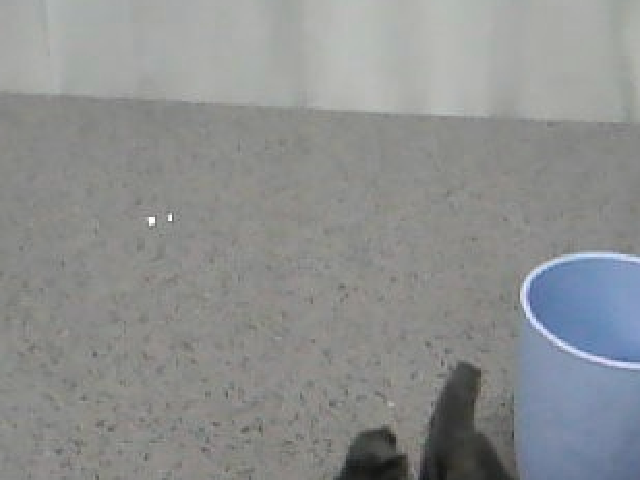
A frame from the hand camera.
Operator: Tell me if the spot at (531, 247) is beyond 100 cm from the camera. (Y/N)
Robot: N
Operator: From this vantage point, how far off is the spot at (135, 400)?
Robot: Somewhere near 49.7 cm.
Operator: Is it the case that the spot at (183, 224) is closer to the camera than the spot at (380, 356)? (Y/N)
Robot: N
Operator: From where the camera stands, is the spot at (48, 437) or the spot at (206, 296) closer?
Robot: Going with the spot at (48, 437).
Operator: I want to know how far the spot at (355, 464) is from the camera.
Robot: 11.2 cm or so.
Operator: Estimate the real-world distance between the spot at (183, 224) and the spot at (380, 356).
Robot: The distance is about 17.8 cm.
